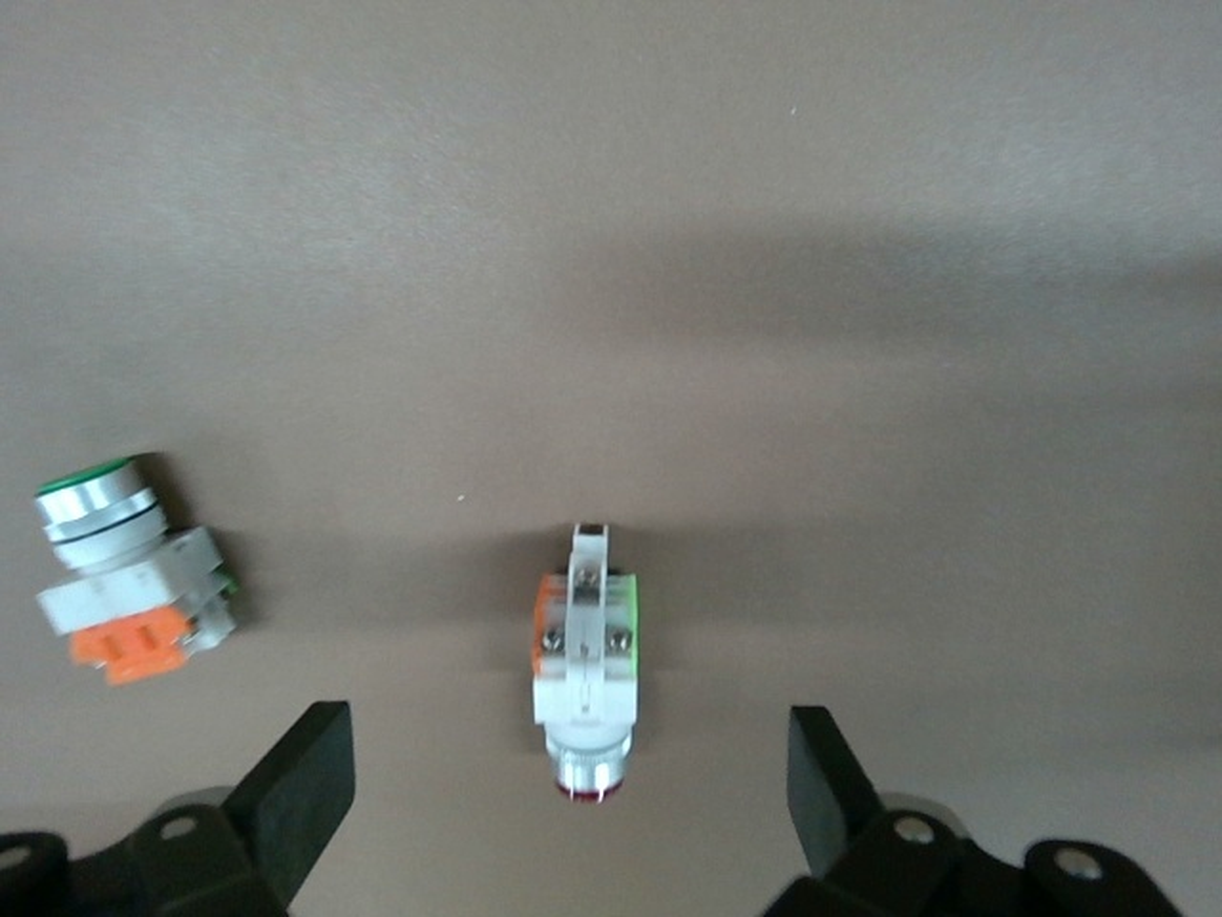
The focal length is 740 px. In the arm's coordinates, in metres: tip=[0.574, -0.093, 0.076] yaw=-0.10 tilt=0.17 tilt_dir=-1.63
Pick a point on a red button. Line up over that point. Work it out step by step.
Red button: at (587, 660)
Spot straight below the gripper: (579, 647)
Gap right in the picture ≈ 0.002 m
Gap up in the picture ≈ -0.004 m
Picture right, in the arm's axes = (cos(yaw), sin(yaw)) = (cos(-0.10), sin(-0.10)) = (0.995, -0.100)
Picture up, in the arm's axes = (-sin(yaw), cos(yaw)) = (0.100, 0.995)
Move = gap right × picture right + gap up × picture up = 0.002 × (0.995, -0.100) + (-0.004) × (0.100, 0.995) = (0.002, -0.004) m
New position = tip + move = (0.574, -0.093) + (0.002, -0.004) = (0.576, -0.097) m
Length of the move = √(0.002² + (-0.004)²) = 0.004 m
Lined up before moving (within 0.02 m)? 0.004 < 0.02, so yes
